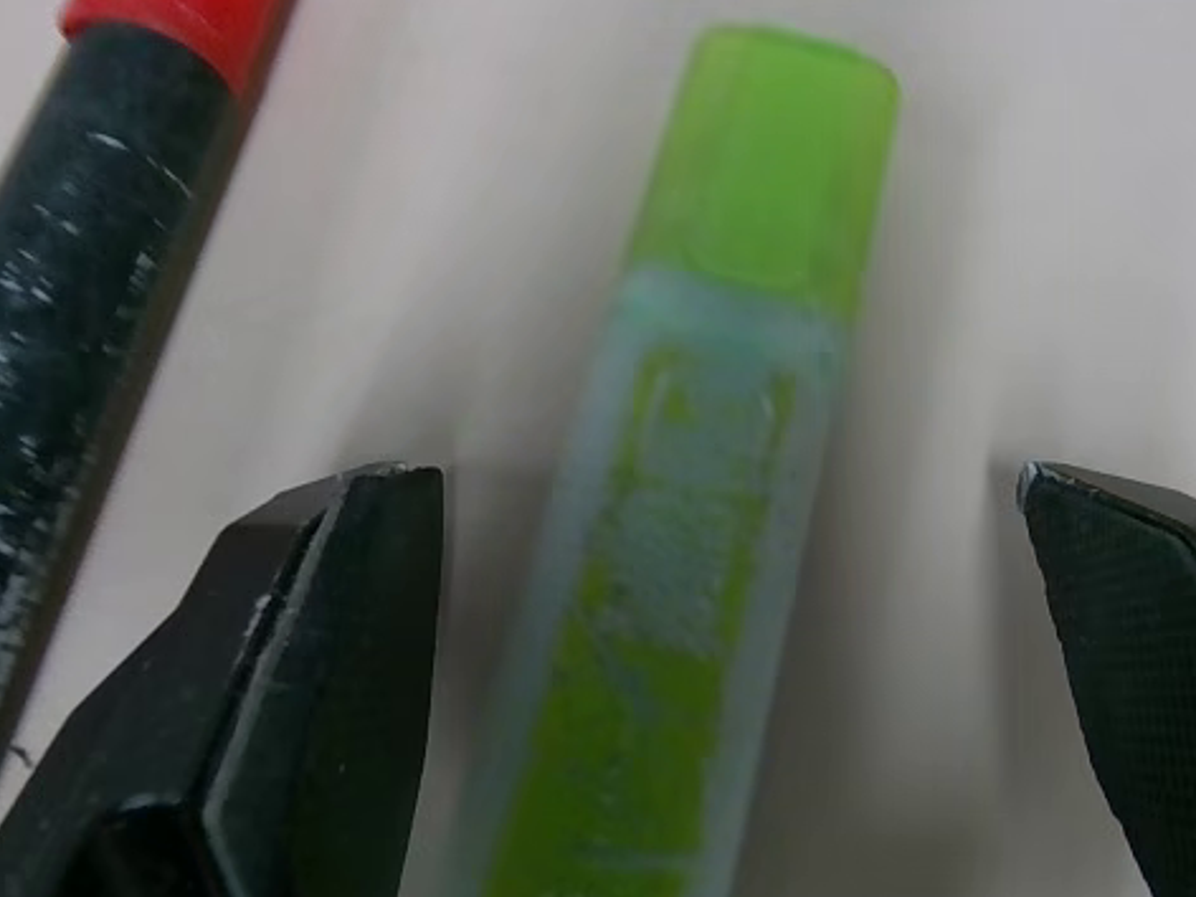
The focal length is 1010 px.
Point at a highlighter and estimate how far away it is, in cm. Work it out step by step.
Position in the image: (710, 548)
Edge pixels: (547, 499), (797, 575)
Span in pixels = sqrt((797 - 547)**2 + (575 - 499)**2) = 261 px
Real span ~ 2.3 cm
Depth = focal length * real span / span in pixels = 1010 * 2.3 / 261 = 8.9 cm
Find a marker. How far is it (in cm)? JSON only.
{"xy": [26, 366], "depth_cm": 9.1}
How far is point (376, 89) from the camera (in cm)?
12.0
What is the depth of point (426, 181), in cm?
11.5
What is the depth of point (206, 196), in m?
0.111
